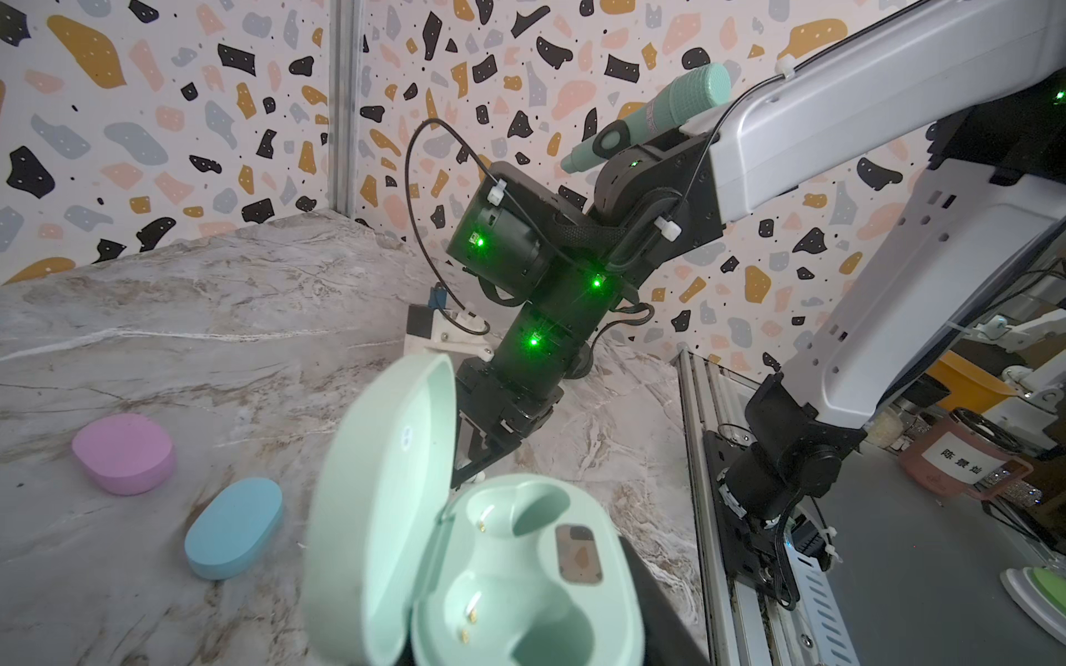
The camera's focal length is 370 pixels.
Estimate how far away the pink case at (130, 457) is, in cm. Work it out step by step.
Physical span ≈ 6.2 cm
Edges: (103, 418), (152, 489)
Span in the image = √((152 - 103)² + (489 - 418)²) = 86 px
Depth = focal length × physical span / span in the image = 370 × 6.2 / 86 = 26.7 cm
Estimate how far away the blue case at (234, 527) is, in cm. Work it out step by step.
Physical span ≈ 4.6 cm
Edges: (208, 505), (261, 550)
Span in the image = √((261 - 208)² + (550 - 505)²) = 70 px
Depth = focal length × physical span / span in the image = 370 × 4.6 / 70 = 24.3 cm
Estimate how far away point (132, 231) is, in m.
0.459
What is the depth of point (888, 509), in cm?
51.7
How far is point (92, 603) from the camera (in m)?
0.210
